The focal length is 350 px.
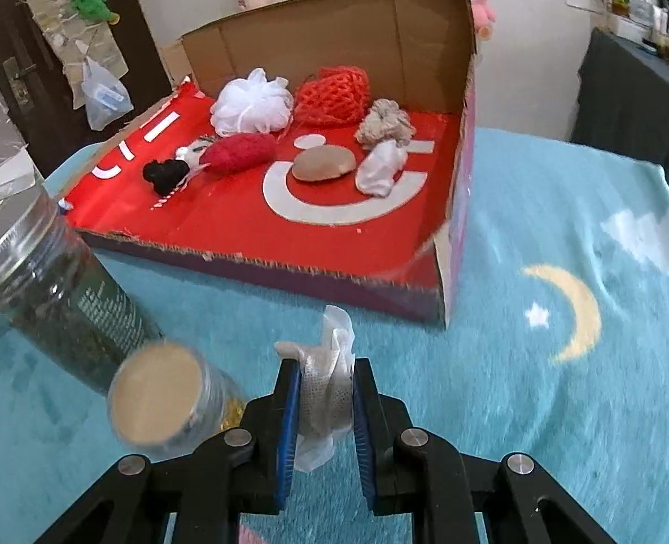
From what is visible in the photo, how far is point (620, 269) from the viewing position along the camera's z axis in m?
0.173

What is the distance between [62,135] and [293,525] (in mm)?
1549

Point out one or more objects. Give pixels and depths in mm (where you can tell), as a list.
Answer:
- black pompom (164, 175): 300 mm
- red net ball (333, 96)
- beige-lidded jar (156, 401): 89 mm
- white-and-beige mesh pouch (333, 339)
- white mesh puff (249, 101)
- box (325, 28): 298 mm

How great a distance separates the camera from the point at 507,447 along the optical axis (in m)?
0.127

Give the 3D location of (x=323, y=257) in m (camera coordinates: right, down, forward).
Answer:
(-0.007, -0.009, 0.220)

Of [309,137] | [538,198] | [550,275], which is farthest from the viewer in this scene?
[309,137]

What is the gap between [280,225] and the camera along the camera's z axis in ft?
0.818

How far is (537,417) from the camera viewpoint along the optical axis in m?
0.132

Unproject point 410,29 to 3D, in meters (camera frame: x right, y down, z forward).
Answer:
(0.074, -0.233, 0.270)

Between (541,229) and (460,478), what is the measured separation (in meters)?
0.201

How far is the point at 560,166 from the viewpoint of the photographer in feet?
0.830

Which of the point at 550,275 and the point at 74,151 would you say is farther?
the point at 74,151

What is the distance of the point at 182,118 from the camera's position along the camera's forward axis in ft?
1.262

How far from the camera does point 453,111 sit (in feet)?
1.049

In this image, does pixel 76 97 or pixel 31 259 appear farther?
pixel 76 97

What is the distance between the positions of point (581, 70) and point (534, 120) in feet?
0.917

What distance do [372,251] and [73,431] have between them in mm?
233

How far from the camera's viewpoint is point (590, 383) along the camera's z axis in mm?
134
